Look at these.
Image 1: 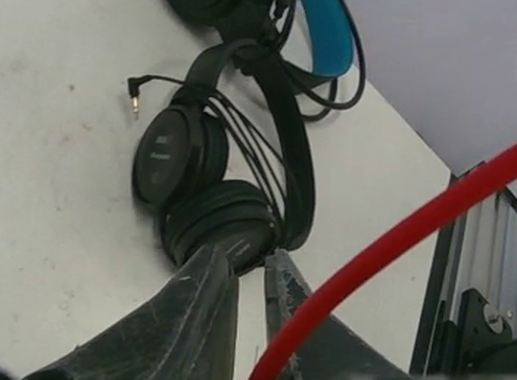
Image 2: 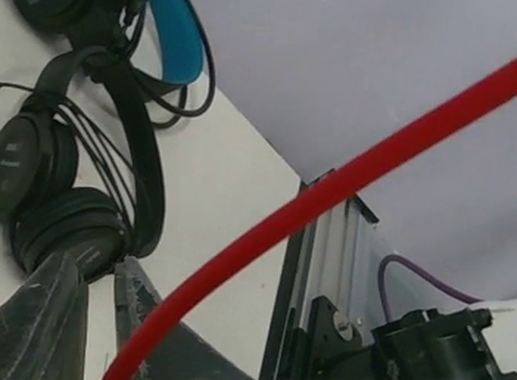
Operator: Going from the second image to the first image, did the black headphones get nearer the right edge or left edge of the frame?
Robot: right edge
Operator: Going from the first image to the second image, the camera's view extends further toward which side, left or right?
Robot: right
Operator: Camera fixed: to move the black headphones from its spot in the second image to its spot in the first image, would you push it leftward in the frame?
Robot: no
